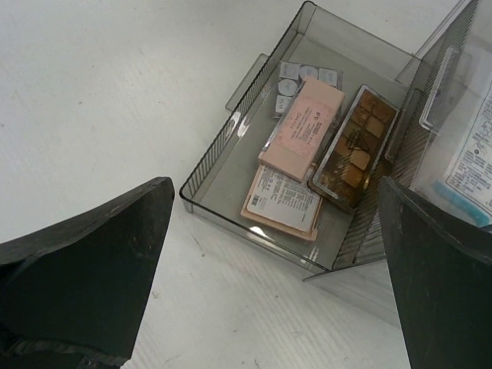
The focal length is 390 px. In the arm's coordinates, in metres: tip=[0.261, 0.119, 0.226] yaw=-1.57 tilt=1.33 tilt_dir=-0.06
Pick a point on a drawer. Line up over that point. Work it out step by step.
Drawer: pixel (216, 161)
Where the gripper would land: (231, 265)
Gap right in the image: about -0.020 m
Gap up in the image: about 0.093 m
Image right, in the arm's axes = (cos(yaw), sin(yaw)) = (cos(-1.57), sin(-1.57)) = (0.001, -1.000)
Image up, in the arm's axes = (-sin(yaw), cos(yaw)) = (1.000, 0.001)
Move = gap right * image right + gap up * image up = -0.020 * (0.001, -1.000) + 0.093 * (1.000, 0.001) = (0.093, 0.020) m
New position = tip + move = (0.261, 0.119) + (0.093, 0.020) = (0.354, 0.139) m
Length of the move = sqrt(0.093^2 + 0.020^2) = 0.095 m
Lined up to begin with (within 0.02 m)? 0.095 >= 0.02, so no
